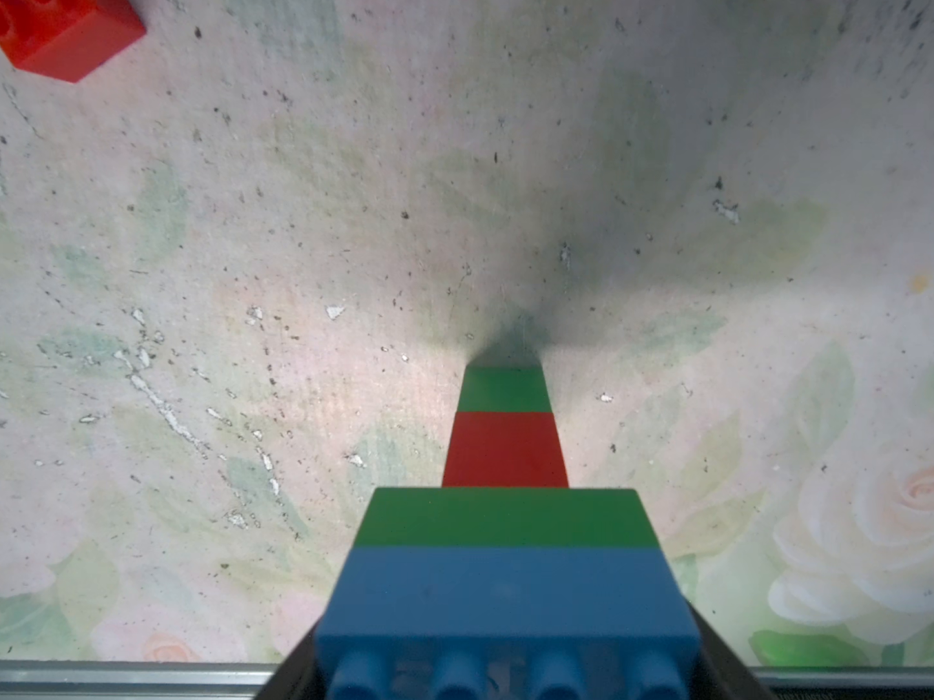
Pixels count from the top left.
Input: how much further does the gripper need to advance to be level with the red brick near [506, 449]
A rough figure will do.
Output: Roughly 4cm ahead of the tips.
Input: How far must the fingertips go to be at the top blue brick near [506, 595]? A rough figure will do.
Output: The gap is 3cm.
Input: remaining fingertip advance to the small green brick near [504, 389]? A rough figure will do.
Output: Around 7cm forward.
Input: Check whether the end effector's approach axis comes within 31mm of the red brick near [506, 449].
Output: Yes.
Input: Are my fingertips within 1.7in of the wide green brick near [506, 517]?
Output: Yes.
